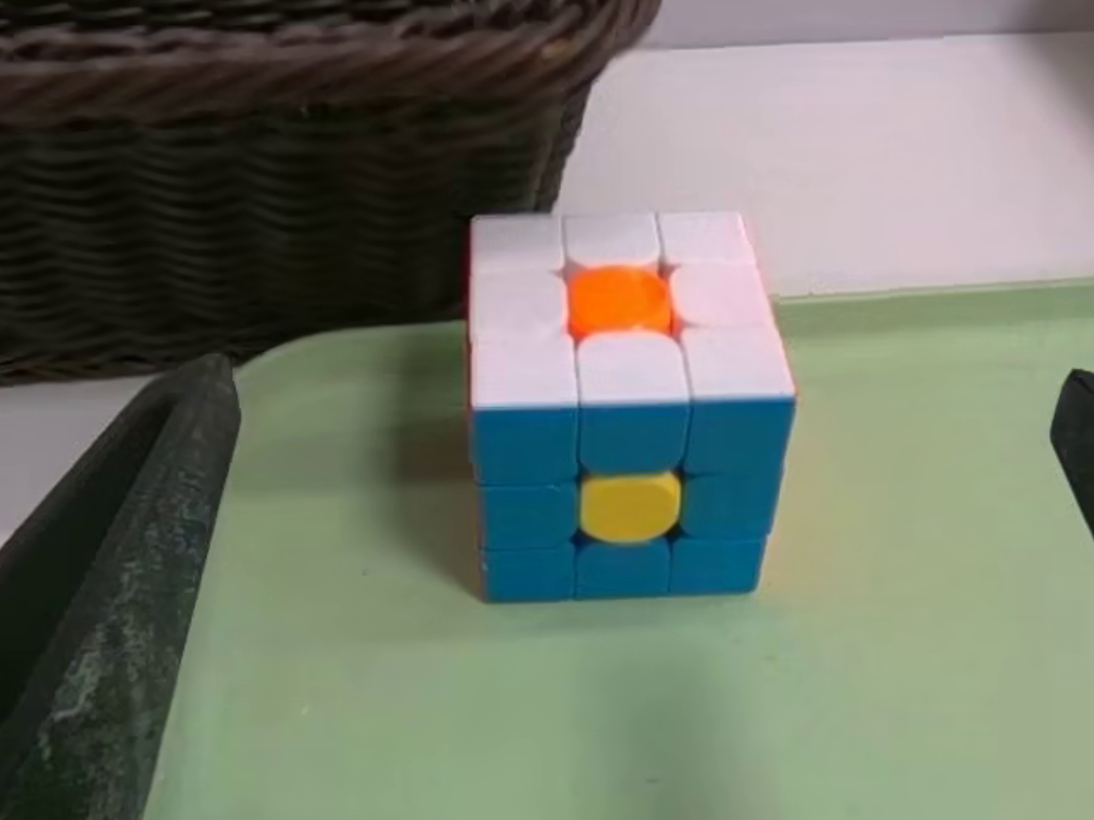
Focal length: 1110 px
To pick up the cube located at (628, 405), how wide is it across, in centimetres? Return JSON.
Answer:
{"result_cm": 5.5}
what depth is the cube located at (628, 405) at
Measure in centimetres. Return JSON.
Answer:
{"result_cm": 18.5}
